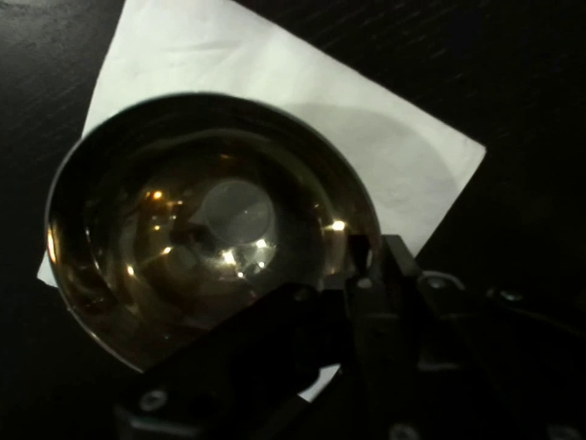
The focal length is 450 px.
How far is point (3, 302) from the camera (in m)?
0.249
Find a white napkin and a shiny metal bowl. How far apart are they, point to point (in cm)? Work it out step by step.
White napkin: at (401, 159), depth ≈ 20.3 cm
Shiny metal bowl: at (183, 244), depth ≈ 19.2 cm
Offset across the image ≈ 10.4 cm
Depth offset = 20.3 − 19.2 = 1.1 cm
Total distance = √(offset across the image² + depth offset²) = √(10.4² + 1.1²) = 10.5 cm
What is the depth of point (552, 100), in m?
0.192
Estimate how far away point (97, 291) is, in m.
0.171
